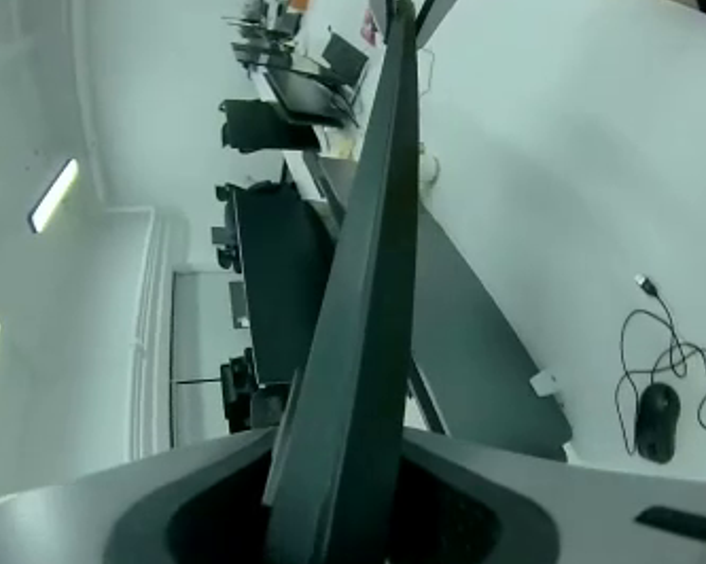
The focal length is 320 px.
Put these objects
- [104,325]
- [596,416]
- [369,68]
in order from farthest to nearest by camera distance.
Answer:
1. [104,325]
2. [369,68]
3. [596,416]

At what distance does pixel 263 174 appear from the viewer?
14.995 feet

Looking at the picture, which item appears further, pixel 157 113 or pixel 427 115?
pixel 157 113

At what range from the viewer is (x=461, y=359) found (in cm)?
49.8

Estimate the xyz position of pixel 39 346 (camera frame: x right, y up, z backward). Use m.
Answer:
(-3.396, -0.747, -2.536)

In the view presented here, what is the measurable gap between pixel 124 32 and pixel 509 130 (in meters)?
4.36

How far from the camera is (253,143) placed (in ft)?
3.77

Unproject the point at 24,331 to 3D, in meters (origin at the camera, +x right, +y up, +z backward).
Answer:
(-3.413, -0.561, -2.358)

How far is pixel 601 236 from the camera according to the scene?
434 millimetres

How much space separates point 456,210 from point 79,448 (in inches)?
140.22

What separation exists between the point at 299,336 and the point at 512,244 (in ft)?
1.46

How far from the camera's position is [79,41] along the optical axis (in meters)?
2.34

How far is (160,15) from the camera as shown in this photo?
2.58 metres

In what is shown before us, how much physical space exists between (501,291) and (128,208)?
546.8 cm

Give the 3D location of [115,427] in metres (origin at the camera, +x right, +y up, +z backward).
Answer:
(-2.248, -1.434, -2.459)

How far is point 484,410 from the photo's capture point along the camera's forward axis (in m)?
0.45

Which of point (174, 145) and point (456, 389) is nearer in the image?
point (456, 389)

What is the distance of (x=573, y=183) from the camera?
1.537 feet

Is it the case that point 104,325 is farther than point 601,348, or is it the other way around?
point 104,325

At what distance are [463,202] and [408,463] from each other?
0.71m

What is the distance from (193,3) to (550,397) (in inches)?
175.55

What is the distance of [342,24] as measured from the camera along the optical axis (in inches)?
46.87

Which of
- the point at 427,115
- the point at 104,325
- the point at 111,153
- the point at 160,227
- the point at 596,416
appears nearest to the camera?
the point at 596,416
